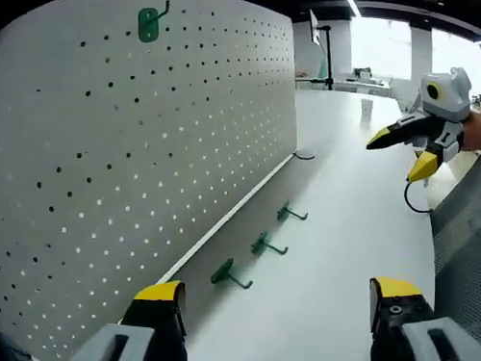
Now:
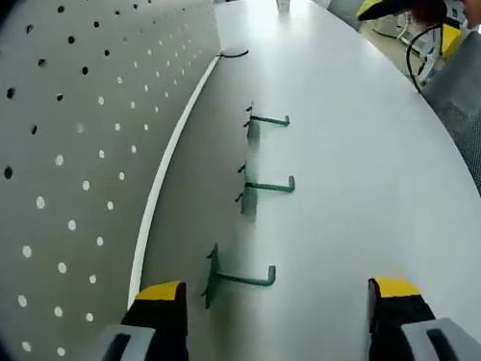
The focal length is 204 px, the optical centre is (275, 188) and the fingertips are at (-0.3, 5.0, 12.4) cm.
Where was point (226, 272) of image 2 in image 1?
[230, 273]
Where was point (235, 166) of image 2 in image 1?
[260, 230]
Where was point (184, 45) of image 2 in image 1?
[263, 135]
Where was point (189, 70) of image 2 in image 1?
[263, 162]
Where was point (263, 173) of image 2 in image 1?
[273, 241]
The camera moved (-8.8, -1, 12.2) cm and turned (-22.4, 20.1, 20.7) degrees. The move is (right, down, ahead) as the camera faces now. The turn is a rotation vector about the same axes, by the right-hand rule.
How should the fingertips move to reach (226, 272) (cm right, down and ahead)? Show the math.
In image 1: (230, 273)
Lens distortion: too large to triangulate
Depth by eye: about 13.1 cm
Right of the camera: about -3.4 cm
Down from the camera: about 5.9 cm
Offset = (right, down, depth) - fingertips = (-3.4, 5.9, 13.1) - (-0.3, 5.0, 12.4) = (-3.1, 0.9, 0.7) cm
Between the fingers? maybe
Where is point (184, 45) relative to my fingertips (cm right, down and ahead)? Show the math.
In image 1: (263, 135)
Lens distortion: too large to triangulate
Depth by eye: about 19.0 cm
Right of the camera: about -11.5 cm
Down from the camera: about -17.9 cm
Offset = (right, down, depth) - fingertips = (-11.5, -17.9, 19.0) - (-0.3, 5.0, 12.4) = (-11.2, -22.9, 6.6) cm
Between the fingers? no
